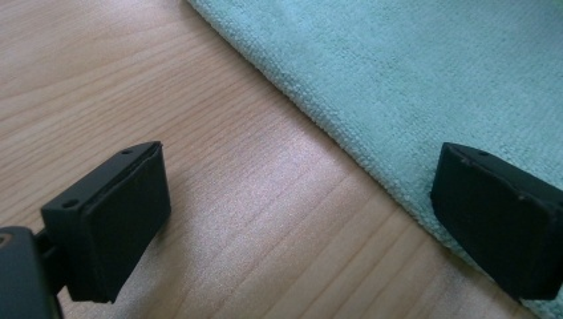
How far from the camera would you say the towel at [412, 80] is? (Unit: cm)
10.7

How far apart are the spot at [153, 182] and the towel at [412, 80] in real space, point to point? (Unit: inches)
3.8

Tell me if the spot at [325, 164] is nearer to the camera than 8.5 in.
Yes

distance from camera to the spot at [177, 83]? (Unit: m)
0.118

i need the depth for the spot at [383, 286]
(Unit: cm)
9.0

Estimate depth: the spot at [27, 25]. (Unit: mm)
128

